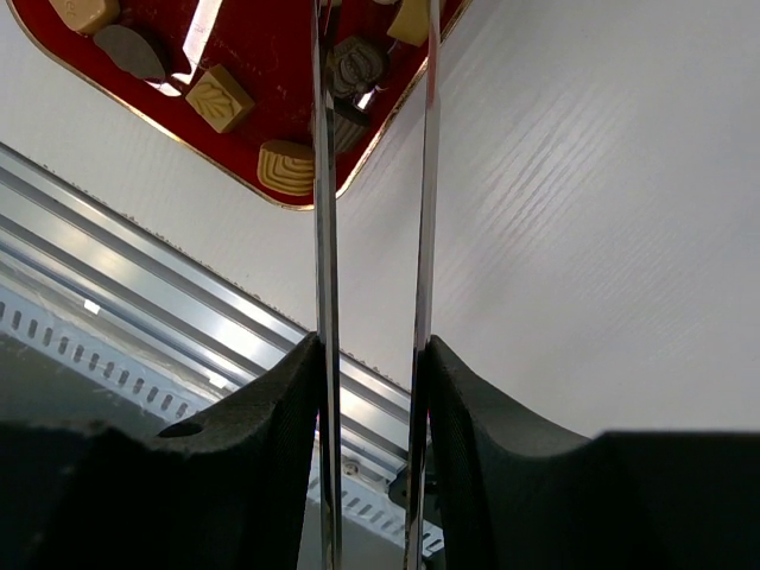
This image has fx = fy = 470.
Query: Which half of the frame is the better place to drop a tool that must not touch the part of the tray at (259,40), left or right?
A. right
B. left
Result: A.
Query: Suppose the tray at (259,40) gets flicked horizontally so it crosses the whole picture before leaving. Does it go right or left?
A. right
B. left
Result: A.
